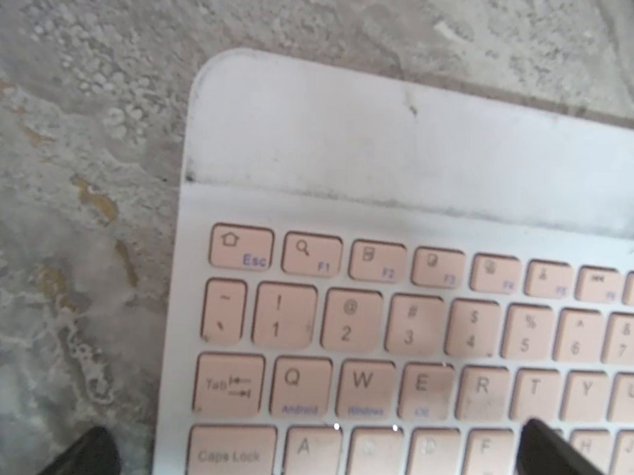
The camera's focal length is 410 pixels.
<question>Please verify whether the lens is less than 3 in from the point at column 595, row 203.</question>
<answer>no</answer>
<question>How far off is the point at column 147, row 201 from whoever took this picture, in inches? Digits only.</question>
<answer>3.5</answer>
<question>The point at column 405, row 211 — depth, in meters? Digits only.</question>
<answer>0.099</answer>
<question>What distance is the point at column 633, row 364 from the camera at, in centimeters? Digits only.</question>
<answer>12.3</answer>
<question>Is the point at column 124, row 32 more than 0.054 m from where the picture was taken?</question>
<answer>yes</answer>
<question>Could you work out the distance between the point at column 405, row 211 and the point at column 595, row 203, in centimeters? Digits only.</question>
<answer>5.2</answer>
